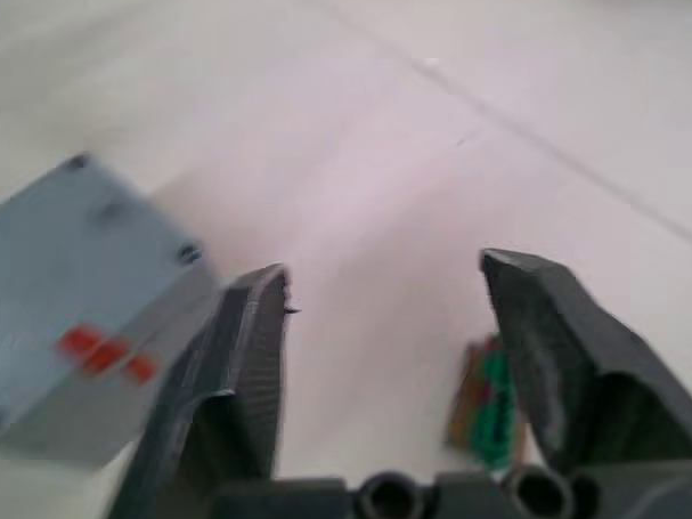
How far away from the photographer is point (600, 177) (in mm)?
198

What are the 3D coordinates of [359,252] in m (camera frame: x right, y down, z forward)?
(0.006, -0.003, 0.179)

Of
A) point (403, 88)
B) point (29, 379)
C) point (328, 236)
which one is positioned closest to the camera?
point (29, 379)

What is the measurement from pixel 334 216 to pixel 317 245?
1.7 cm

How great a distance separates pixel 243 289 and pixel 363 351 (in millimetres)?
80

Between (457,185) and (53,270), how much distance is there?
6.13 inches

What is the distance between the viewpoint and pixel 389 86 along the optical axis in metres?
0.232

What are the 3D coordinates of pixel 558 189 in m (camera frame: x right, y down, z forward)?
(0.093, -0.030, 0.195)

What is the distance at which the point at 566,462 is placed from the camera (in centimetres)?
7.0

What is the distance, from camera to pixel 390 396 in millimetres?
146

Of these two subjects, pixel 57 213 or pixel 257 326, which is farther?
pixel 57 213

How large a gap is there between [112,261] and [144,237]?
0.011 metres

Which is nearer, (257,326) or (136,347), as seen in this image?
(257,326)

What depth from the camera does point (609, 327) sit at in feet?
0.216

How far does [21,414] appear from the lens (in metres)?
0.099

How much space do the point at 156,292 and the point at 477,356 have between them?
0.105m

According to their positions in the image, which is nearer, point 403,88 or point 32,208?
point 32,208

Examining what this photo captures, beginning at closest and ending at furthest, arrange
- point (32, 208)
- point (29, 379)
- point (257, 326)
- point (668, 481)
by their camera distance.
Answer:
point (668, 481), point (257, 326), point (29, 379), point (32, 208)

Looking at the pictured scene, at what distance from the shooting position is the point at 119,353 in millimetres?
117

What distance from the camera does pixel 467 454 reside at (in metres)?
0.139

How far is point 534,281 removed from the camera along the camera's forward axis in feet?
0.249

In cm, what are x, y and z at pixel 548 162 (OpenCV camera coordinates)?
(9.3, -4.4, 20.4)

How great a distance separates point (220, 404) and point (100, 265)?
79mm
